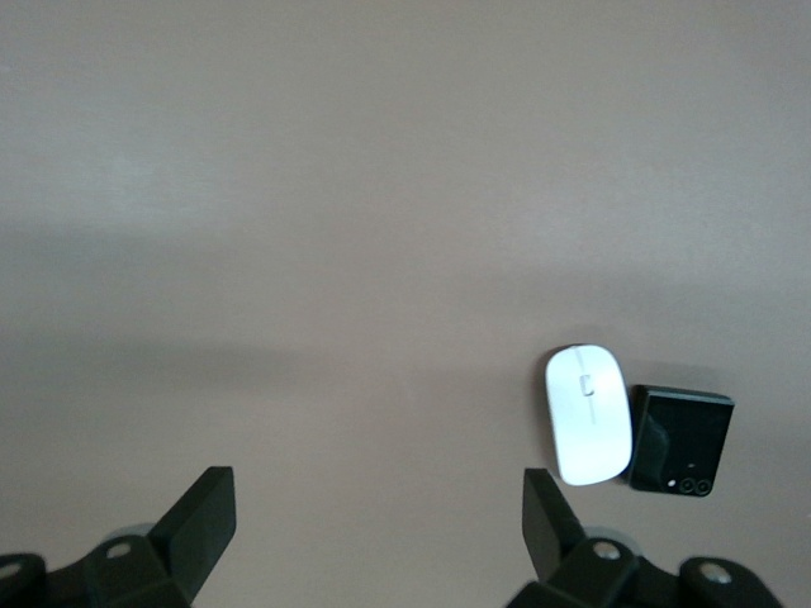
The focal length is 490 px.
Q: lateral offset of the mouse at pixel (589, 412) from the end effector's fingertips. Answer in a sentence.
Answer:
In the left-right direction, the mouse at pixel (589, 412) is displaced from the claw by 14.4 cm to the right.
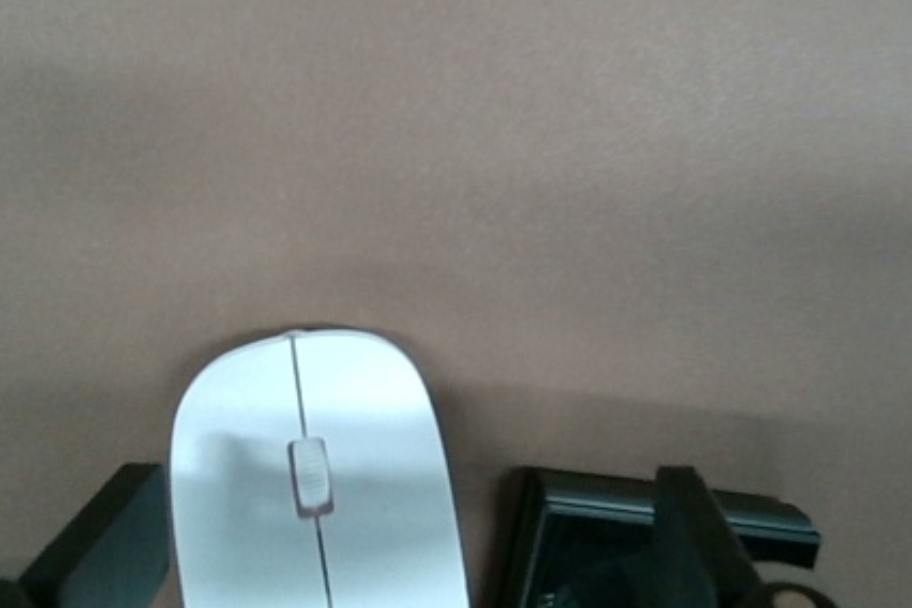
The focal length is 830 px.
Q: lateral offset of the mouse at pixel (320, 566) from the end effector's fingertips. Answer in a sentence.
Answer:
In the left-right direction, the mouse at pixel (320, 566) is displaced from the claw by 1.8 cm to the left.
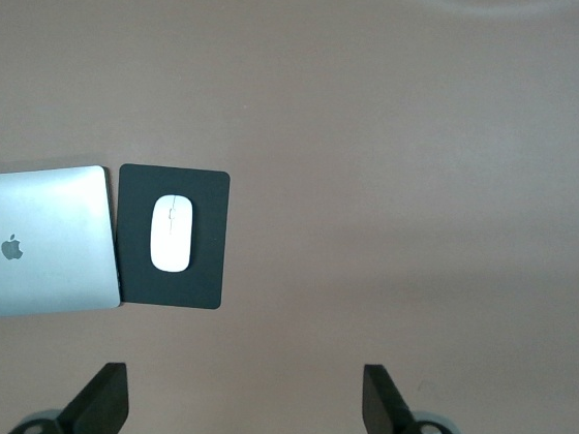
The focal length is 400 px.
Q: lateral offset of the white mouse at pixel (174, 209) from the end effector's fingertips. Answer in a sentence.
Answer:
In the left-right direction, the white mouse at pixel (174, 209) is displaced from the claw by 13.0 cm to the left.
